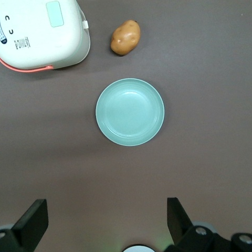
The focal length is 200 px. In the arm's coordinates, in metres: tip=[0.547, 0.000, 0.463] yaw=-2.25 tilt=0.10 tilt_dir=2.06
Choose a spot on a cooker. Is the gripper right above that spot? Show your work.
Cooker: pixel (36, 34)
Where the gripper would land: (125, 110)
Error right in the picture ≈ -0.168 m
Error up in the picture ≈ 0.178 m
Picture right, in the arm's axes = (cos(yaw), sin(yaw)) = (cos(-2.25), sin(-2.25)) = (-0.628, -0.778)
Picture up, in the arm's axes = (-sin(yaw), cos(yaw)) = (0.778, -0.628)
Move = error right · picture right + error up · picture up = -0.168 · (-0.628, -0.778) + 0.178 · (0.778, -0.628) = (0.244, 0.019) m
Goal = tip + move = (0.547, 0.000) + (0.244, 0.019) = (0.791, 0.019) m
Length of the move = √(0.244² + 0.019²) = 0.245 m
Lined up (within 0.02 m)? 0.245 ≥ 0.02, so no
